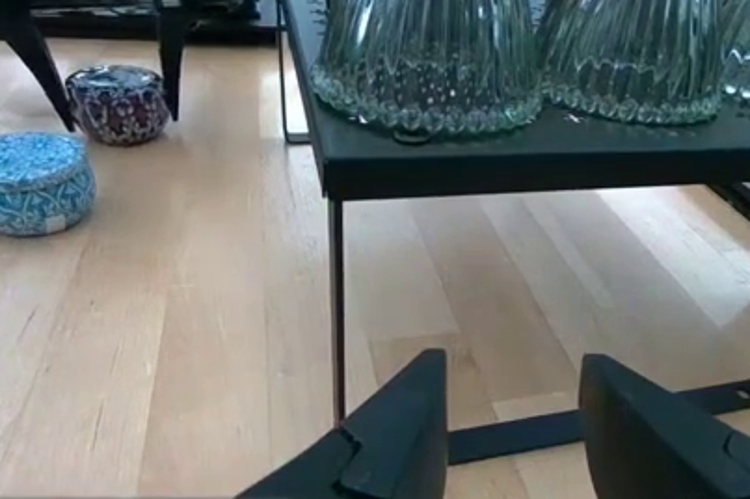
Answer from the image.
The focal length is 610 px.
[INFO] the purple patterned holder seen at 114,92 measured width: 57 millimeters
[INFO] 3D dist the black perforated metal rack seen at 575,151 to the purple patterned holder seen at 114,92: 372 millimeters
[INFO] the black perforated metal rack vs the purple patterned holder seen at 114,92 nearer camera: the black perforated metal rack
